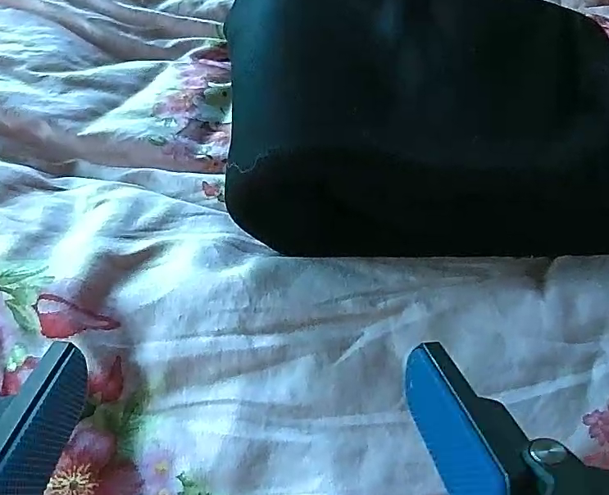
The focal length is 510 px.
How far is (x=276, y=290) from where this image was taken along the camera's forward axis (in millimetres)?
190

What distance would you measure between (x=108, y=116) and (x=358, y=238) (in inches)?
6.69

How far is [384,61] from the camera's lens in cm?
25.3

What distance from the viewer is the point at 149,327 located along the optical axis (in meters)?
0.180

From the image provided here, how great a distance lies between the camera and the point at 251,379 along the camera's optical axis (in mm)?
171

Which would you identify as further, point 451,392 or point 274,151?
point 274,151

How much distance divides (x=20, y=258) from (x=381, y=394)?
0.152 m

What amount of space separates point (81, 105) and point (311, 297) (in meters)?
0.190

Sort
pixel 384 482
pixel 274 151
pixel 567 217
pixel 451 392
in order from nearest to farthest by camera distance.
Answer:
pixel 451 392, pixel 384 482, pixel 274 151, pixel 567 217

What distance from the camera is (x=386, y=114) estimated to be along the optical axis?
0.717 ft

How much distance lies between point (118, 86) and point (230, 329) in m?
0.208

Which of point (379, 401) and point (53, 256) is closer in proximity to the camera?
point (379, 401)

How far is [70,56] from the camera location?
0.318 metres

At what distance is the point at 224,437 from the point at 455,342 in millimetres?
89

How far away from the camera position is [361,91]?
8.89 inches

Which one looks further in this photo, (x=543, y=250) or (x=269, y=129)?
(x=543, y=250)

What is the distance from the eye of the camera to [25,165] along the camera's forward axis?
0.246 m

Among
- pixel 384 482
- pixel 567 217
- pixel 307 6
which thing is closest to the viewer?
pixel 384 482

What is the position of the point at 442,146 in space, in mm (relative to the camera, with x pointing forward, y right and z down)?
(208, 59, -42)

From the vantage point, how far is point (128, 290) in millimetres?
188

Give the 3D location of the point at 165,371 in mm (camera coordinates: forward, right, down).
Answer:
(171, -48, 45)

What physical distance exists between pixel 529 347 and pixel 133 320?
150 millimetres

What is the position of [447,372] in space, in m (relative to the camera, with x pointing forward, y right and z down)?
(0.105, 0.031, 0.027)
